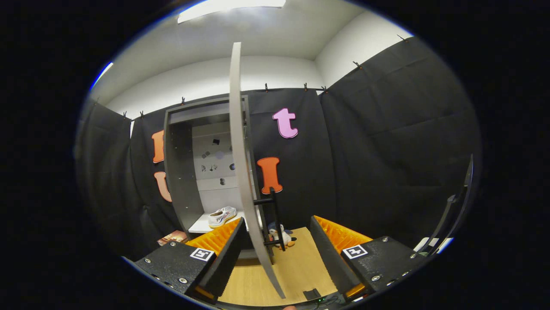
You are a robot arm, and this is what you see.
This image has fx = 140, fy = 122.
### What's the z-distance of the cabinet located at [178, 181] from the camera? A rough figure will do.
Looks like 20 inches.

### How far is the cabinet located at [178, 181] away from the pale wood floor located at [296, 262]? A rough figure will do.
I'd say 27 inches.

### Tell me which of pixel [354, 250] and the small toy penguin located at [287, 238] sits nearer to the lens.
Pixel [354, 250] is the nearer one.

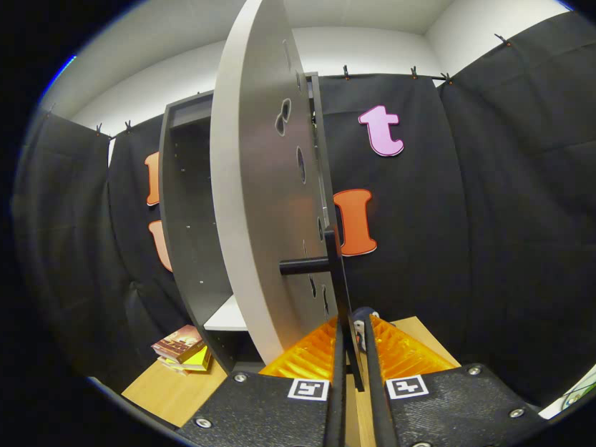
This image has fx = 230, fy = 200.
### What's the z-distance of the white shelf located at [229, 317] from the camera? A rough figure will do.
Looks like 21 inches.

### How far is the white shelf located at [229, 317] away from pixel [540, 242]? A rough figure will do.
I'd say 39 inches.

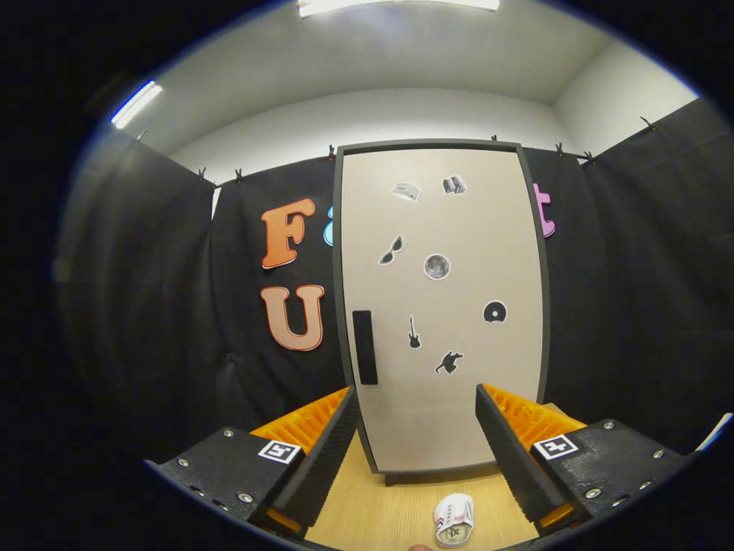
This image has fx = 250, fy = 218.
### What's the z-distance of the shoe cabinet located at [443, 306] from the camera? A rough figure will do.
Looks like 15 inches.

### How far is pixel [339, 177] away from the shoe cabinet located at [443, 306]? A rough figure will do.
I'd say 12 inches.

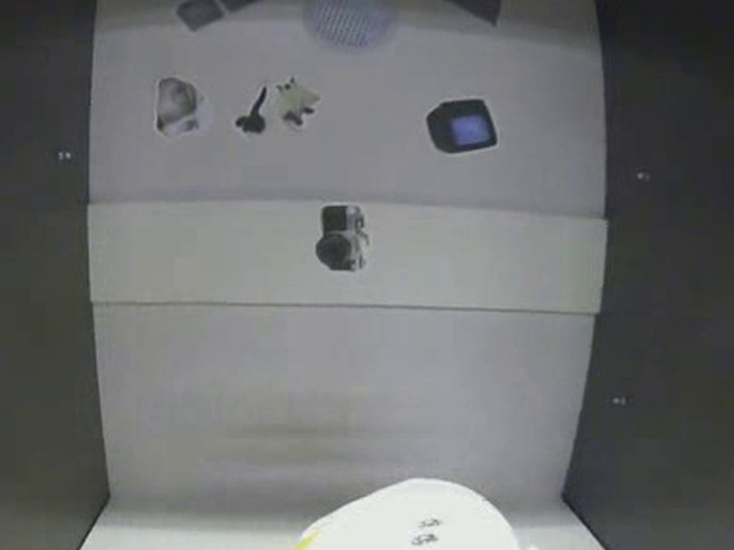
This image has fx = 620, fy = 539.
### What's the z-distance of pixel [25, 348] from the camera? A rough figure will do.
Looks like 10 inches.

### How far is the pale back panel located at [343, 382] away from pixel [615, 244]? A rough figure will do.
I'd say 8 inches.

